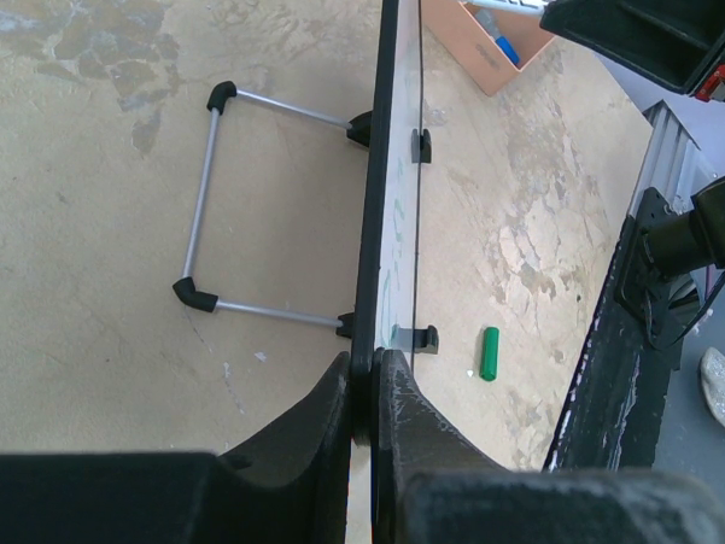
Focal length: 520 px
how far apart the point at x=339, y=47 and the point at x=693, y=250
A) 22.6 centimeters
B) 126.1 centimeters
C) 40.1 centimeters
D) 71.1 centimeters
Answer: C) 40.1 centimeters
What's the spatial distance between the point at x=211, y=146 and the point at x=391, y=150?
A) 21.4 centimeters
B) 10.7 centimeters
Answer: A) 21.4 centimeters
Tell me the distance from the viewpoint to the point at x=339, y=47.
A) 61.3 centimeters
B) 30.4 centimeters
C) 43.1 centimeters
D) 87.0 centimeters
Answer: C) 43.1 centimeters
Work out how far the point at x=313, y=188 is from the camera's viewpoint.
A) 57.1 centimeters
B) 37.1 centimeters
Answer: B) 37.1 centimeters
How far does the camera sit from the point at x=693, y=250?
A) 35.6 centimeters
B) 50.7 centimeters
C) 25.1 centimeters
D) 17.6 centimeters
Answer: B) 50.7 centimeters
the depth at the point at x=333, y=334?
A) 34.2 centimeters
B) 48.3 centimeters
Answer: A) 34.2 centimeters
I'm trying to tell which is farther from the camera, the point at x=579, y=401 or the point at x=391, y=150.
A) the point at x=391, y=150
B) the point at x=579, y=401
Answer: B) the point at x=579, y=401
